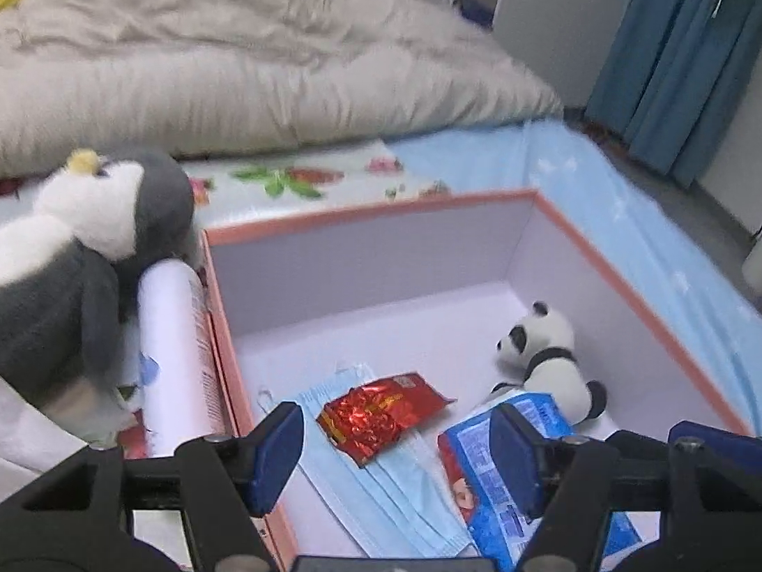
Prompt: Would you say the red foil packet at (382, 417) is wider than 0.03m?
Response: yes

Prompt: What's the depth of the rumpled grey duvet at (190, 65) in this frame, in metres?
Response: 0.582

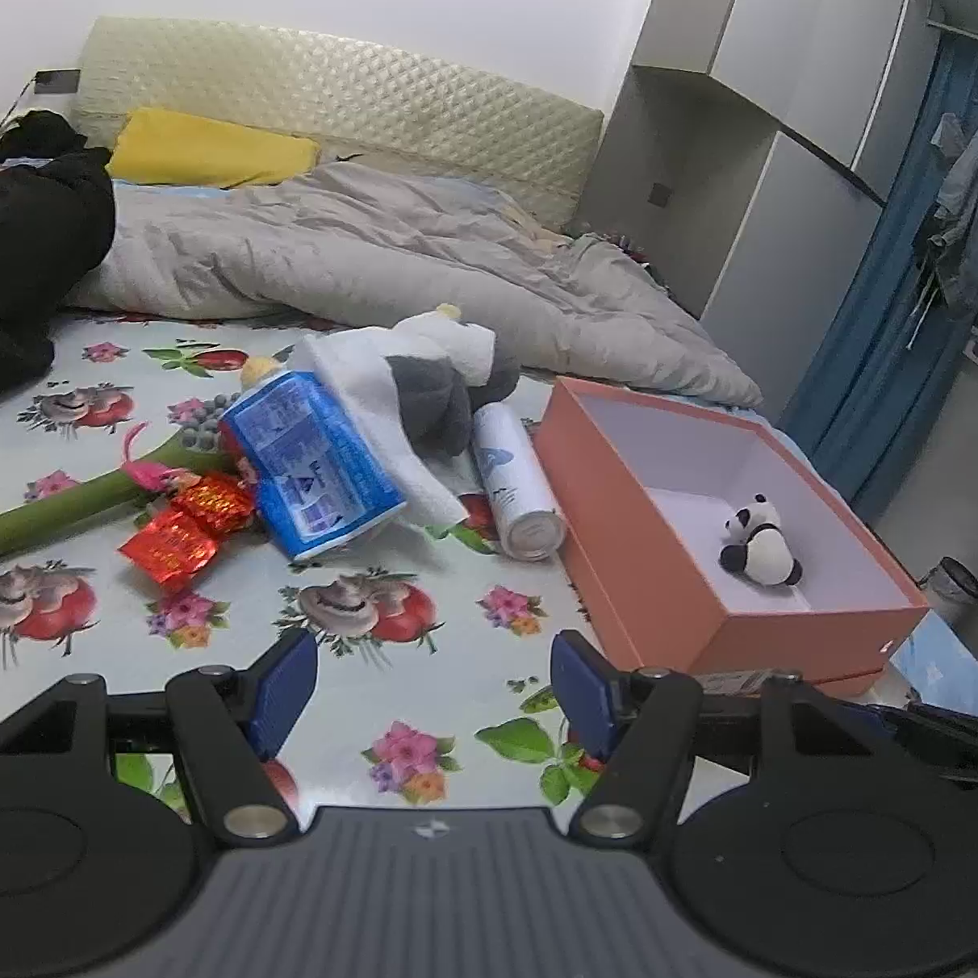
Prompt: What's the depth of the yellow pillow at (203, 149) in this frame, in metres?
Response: 1.517

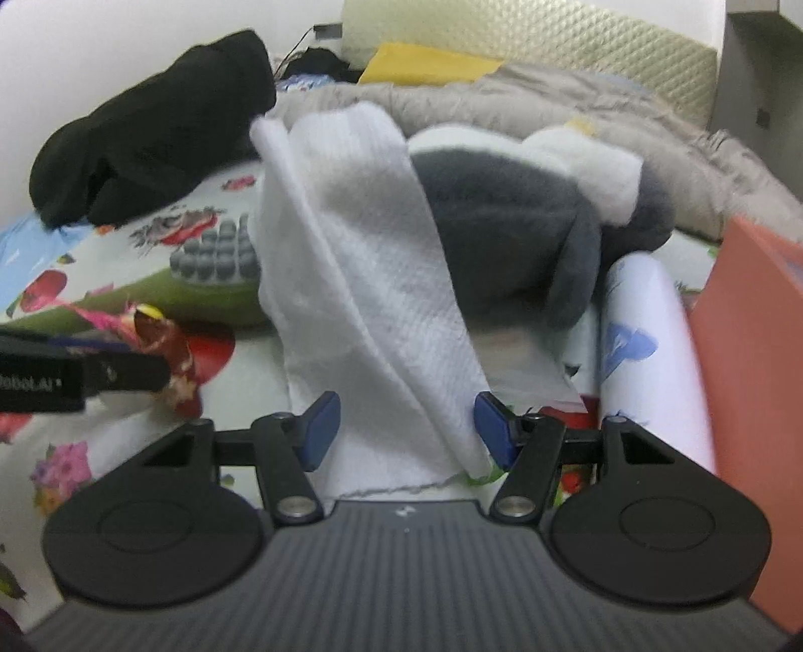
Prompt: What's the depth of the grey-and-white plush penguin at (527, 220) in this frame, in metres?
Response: 0.195

